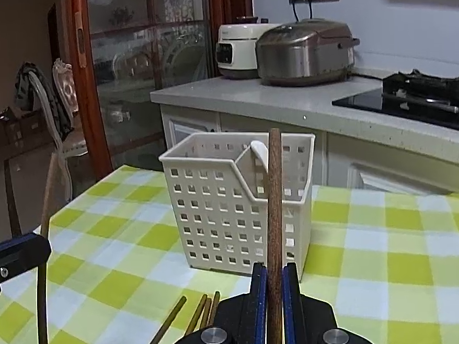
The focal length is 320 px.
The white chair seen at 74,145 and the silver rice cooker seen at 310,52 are 1864 millimeters apart.
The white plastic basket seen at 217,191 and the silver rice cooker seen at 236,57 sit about 970 millimeters from each other.
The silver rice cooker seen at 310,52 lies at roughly 905 millimeters from the camera.
